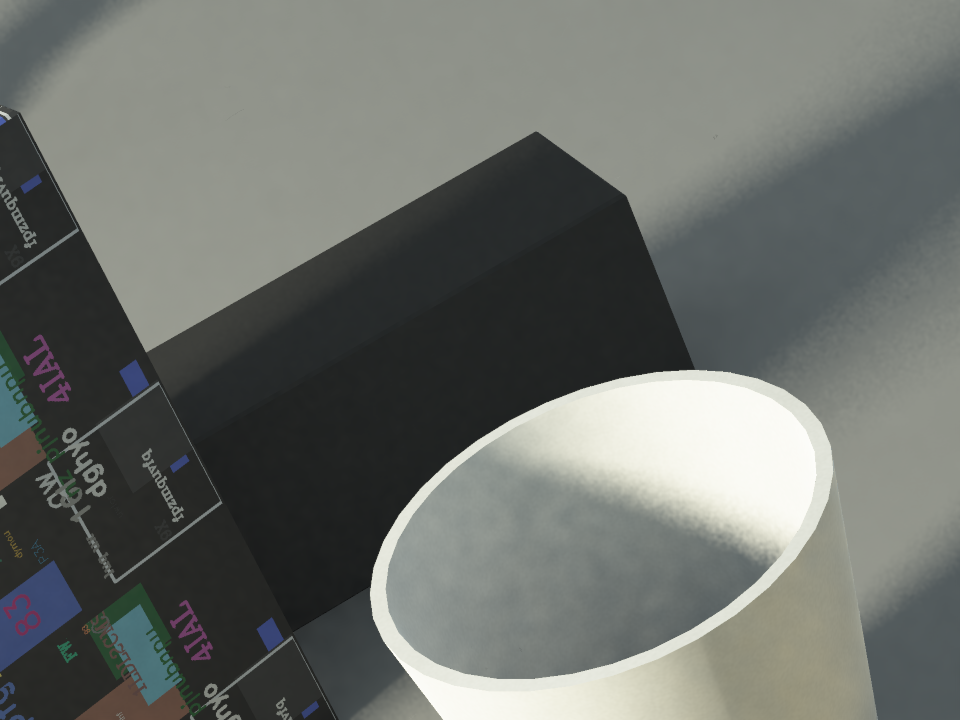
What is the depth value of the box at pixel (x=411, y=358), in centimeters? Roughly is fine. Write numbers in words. Sixty-two centimetres
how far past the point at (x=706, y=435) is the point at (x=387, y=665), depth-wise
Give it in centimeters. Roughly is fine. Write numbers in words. Ten centimetres
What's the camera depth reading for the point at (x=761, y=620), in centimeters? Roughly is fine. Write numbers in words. Forty-five centimetres
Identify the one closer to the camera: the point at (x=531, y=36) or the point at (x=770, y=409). The point at (x=770, y=409)
